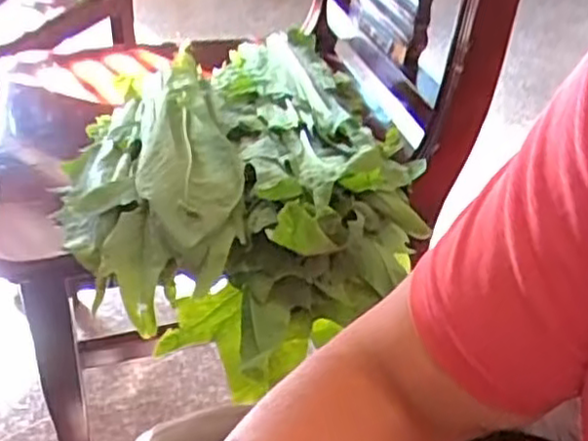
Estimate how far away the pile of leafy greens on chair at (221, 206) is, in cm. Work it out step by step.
Endpoints: (93, 307), (353, 80)
True span ≈ 30.9 cm
Span in pixels = sqrt((353 - 93)^2 + (307 - 80)^2) = 345 px
Focal length ≈ 710 px
Depth = focal length * true span / span in pixels = 710 * 30.9 / 345 = 63.6 cm
